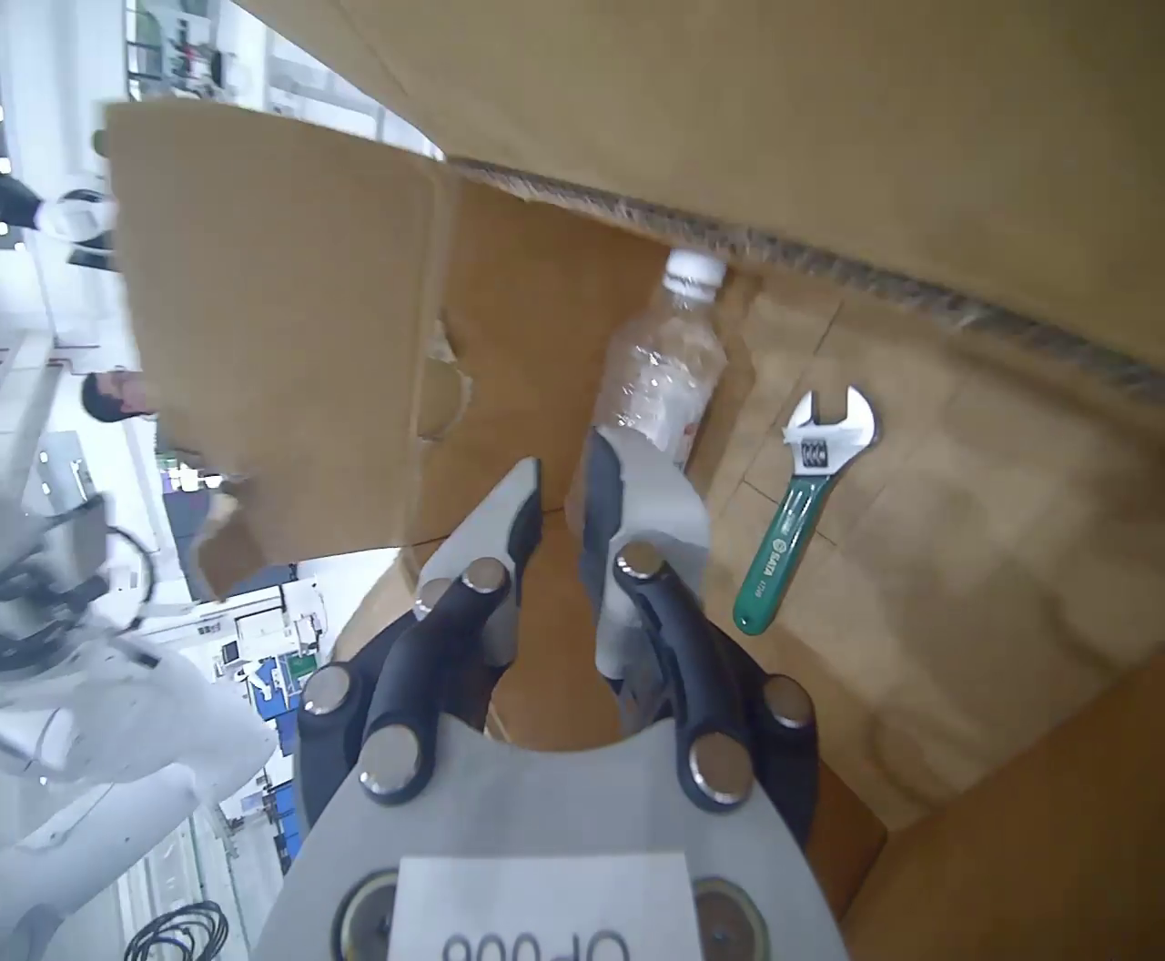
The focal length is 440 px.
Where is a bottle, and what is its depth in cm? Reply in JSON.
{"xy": [665, 359], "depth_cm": 24.0}
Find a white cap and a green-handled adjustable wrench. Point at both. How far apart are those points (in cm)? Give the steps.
White cap: pixel (693, 275), depth ≈ 22.1 cm
Green-handled adjustable wrench: pixel (823, 449), depth ≈ 21.4 cm
Gap across the image ≈ 11.0 cm
Depth gap = 22.1 − 21.4 = 0.7 cm
Total distance = √(gap across the image² + depth gap²) = √(11.0² + 0.7²) = 11.0 cm
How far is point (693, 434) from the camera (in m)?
0.25
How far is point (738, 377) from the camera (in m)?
0.25
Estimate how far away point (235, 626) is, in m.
5.56
